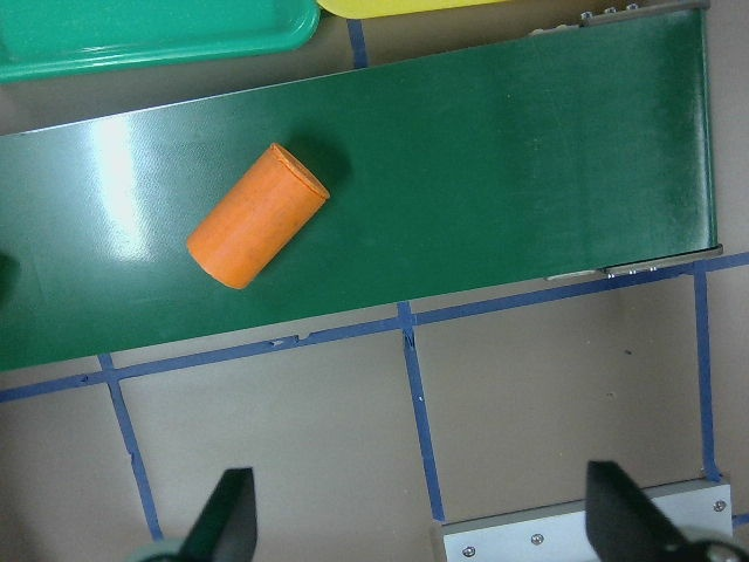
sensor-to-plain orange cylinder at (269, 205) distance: 12.7 in
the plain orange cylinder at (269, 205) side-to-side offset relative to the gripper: 3.0 in to the left
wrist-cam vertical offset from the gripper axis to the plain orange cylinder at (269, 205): 3.3 in up
